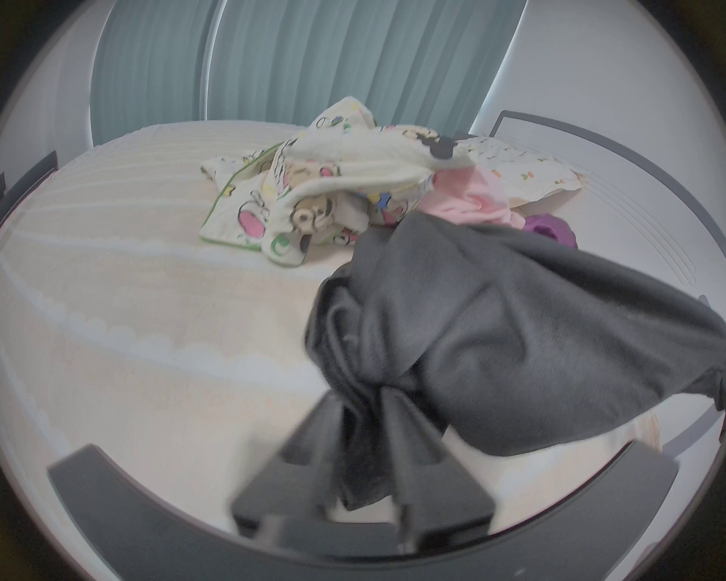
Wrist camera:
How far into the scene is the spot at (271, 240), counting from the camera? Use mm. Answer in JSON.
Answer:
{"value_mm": 122}
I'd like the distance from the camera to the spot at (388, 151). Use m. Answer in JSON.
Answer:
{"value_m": 0.110}
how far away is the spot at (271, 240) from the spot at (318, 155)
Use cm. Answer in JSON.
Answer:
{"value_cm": 6.2}
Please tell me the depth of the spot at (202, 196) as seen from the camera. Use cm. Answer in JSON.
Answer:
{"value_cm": 16.6}
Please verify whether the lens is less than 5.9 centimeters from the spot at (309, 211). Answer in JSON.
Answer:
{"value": false}
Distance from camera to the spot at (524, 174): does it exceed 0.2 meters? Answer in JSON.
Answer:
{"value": true}
